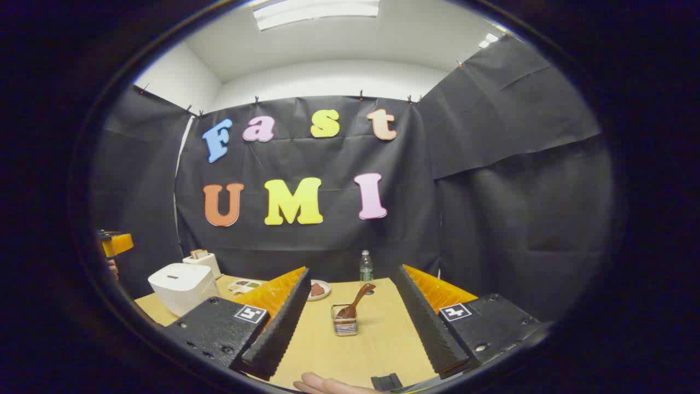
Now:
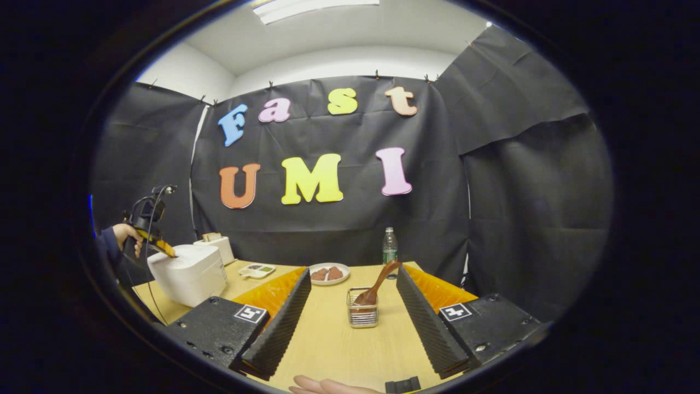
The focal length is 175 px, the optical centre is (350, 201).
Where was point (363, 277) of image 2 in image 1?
[344, 293]
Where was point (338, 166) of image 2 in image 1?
[318, 190]
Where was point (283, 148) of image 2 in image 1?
[265, 168]
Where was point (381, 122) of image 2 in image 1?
[361, 146]
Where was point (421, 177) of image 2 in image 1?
[396, 200]
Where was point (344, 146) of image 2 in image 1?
[325, 171]
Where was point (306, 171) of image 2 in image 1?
[288, 193]
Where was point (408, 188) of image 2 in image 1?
[383, 212]
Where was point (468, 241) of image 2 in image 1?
[440, 259]
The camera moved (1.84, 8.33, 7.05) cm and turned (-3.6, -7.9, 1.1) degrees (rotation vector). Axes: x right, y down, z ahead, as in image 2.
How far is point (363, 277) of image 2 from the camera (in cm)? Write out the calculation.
In image 1: (344, 293)
Lens distortion: too large to triangulate
Depth by eye ≈ 69.3 cm
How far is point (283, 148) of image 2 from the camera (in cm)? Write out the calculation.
In image 1: (265, 168)
Lens distortion: too large to triangulate
Depth by eye ≈ 94.5 cm
